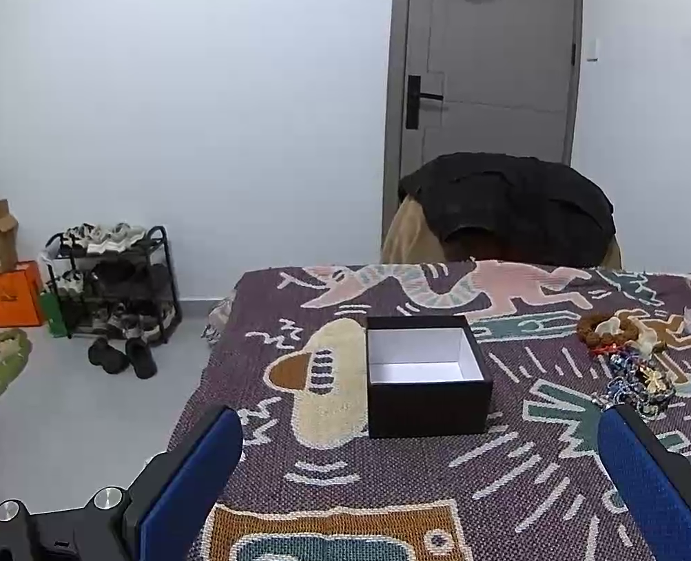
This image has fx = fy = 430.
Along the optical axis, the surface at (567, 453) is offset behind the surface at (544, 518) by 0.06 meters.
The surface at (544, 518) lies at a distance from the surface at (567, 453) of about 0.08 meters.
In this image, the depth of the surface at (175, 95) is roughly 1.64 meters.
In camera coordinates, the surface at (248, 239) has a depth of 1.92 meters.
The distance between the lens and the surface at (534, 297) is 0.59 meters.
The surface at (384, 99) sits 1.68 meters from the camera.
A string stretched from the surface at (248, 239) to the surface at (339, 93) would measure 0.76 meters.
